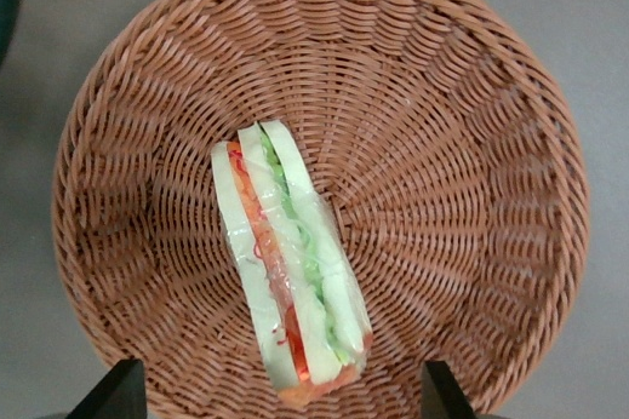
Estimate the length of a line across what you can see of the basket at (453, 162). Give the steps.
Real span ≈ 28.7 cm
Edge pixels: (132, 21), (507, 395)
Span in pixels = √((507 - 132)² + (395 - 21)²) = 530 px
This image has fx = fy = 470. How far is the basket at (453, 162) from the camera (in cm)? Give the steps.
Distance = focal length · real span / span in pixels = 470 · 28.7 / 530 = 25.5 cm
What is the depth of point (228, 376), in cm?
30.9
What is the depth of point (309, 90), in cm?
27.9
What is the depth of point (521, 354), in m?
0.261
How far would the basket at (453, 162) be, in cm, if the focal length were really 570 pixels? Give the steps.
Distance = focal length · real span / span in pixels = 570 · 28.7 / 530 = 30.9 cm
